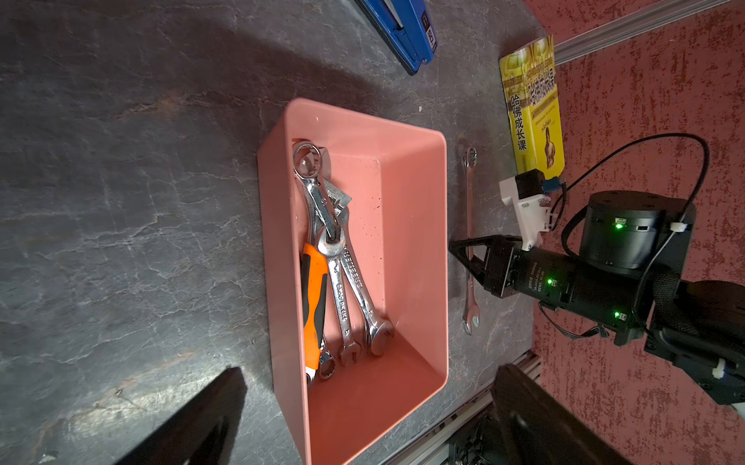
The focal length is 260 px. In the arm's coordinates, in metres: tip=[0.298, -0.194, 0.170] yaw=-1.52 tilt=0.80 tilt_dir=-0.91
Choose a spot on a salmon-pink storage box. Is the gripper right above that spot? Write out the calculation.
Salmon-pink storage box: at (389, 157)
Going straight down, the gripper lands at: (244, 288)
Offset right in the picture ≈ 0.148 m
Offset up in the picture ≈ 0.118 m
Picture right, in the arm's axes = (cos(yaw), sin(yaw)) = (cos(-1.52), sin(-1.52)) = (0.051, -0.999)
Picture up, in the arm's axes = (-sin(yaw), cos(yaw)) = (0.999, 0.051)
Move = offset right · picture right + offset up · picture up = 0.148 · (0.051, -0.999) + 0.118 · (0.999, 0.051) = (0.125, -0.142) m
New position = tip + move = (0.298, -0.194) + (0.125, -0.142) = (0.423, -0.336) m
Distance to move = √(0.125² + (-0.142)²) = 0.189 m
Lined up (within 0.02 m)? 0.189 ≥ 0.02, so no
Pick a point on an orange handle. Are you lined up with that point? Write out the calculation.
Orange handle: at (314, 267)
Going straight down, the gripper lands at: (244, 288)
Offset right in the picture ≈ 0.052 m
Offset up in the picture ≈ 0.014 m
Picture right, in the arm's axes = (cos(yaw), sin(yaw)) = (cos(-1.52), sin(-1.52)) = (0.051, -0.999)
Picture up, in the arm's axes = (-sin(yaw), cos(yaw)) = (0.999, 0.051)
Move = offset right · picture right + offset up · picture up = 0.052 · (0.051, -0.999) + 0.014 · (0.999, 0.051) = (0.017, -0.051) m
New position = tip + move = (0.298, -0.194) + (0.017, -0.051) = (0.315, -0.245) m
Distance to move = √(0.017² + (-0.051)²) = 0.054 m
Lined up (within 0.02 m)? 0.054 ≥ 0.02, so no
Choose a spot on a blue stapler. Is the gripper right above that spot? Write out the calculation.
Blue stapler: at (399, 18)
Going straight down, the gripper lands at: (244, 288)
Offset right in the picture ≈ 0.153 m
Offset up in the picture ≈ 0.256 m
Picture right, in the arm's axes = (cos(yaw), sin(yaw)) = (cos(-1.52), sin(-1.52)) = (0.051, -0.999)
Picture up, in the arm's axes = (-sin(yaw), cos(yaw)) = (0.999, 0.051)
Move = offset right · picture right + offset up · picture up = 0.153 · (0.051, -0.999) + 0.256 · (0.999, 0.051) = (0.264, -0.140) m
New position = tip + move = (0.298, -0.194) + (0.264, -0.140) = (0.562, -0.334) m
Distance to move = √(0.264² + (-0.140)²) = 0.299 m
Lined up (within 0.02 m)? 0.299 ≥ 0.02, so no
